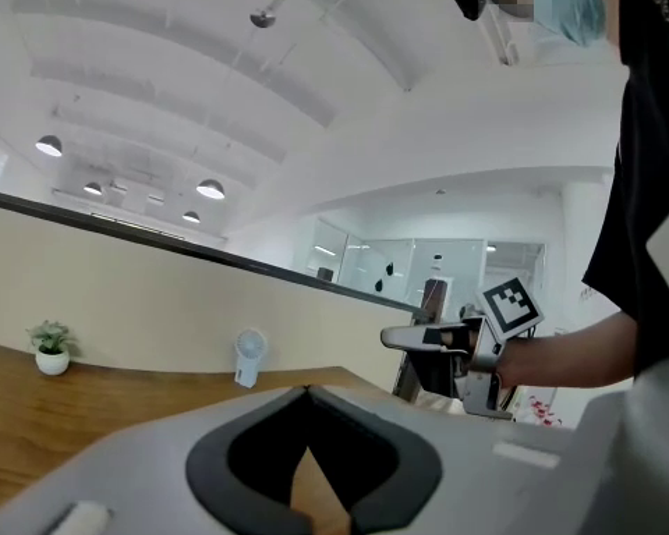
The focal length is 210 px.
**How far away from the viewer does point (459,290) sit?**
approx. 316.8 cm

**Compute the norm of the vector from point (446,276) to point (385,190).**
approx. 198.3 cm

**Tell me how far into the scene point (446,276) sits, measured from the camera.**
approx. 337.0 cm

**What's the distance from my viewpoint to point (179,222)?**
approx. 469.4 cm

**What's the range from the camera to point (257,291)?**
approx. 48.8 cm

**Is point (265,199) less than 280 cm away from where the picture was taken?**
no

